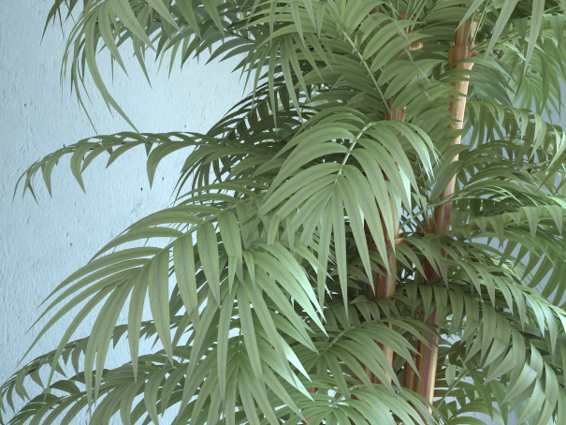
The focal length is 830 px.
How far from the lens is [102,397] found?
2003 millimetres

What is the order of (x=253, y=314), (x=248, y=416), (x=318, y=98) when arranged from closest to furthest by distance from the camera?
1. (x=248, y=416)
2. (x=253, y=314)
3. (x=318, y=98)

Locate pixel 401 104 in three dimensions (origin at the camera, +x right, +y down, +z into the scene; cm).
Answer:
(15, -13, 101)

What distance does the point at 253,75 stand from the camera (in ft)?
7.22

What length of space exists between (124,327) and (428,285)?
1.24ft

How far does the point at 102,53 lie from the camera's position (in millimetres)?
1969

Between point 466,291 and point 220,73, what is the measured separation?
1.28 metres

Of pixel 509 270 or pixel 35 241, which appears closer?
pixel 509 270

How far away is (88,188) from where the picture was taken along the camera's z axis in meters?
1.96

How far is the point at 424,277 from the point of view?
109 centimetres

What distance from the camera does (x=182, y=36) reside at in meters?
1.20

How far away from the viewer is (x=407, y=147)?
3.33 feet

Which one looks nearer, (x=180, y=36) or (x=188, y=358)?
(x=188, y=358)

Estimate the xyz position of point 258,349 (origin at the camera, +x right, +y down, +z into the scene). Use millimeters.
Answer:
(-21, 119, 727)

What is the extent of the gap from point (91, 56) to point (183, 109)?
1.41m

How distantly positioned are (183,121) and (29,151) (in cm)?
39

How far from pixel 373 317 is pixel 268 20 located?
0.37 meters

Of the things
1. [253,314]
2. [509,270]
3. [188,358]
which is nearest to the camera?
[253,314]

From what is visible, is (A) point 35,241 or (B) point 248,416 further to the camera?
(A) point 35,241

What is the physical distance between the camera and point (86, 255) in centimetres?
197

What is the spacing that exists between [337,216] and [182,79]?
1.38 m

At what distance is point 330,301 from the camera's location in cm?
113

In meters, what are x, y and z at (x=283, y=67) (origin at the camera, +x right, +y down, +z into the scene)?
(0.00, -0.16, 0.89)
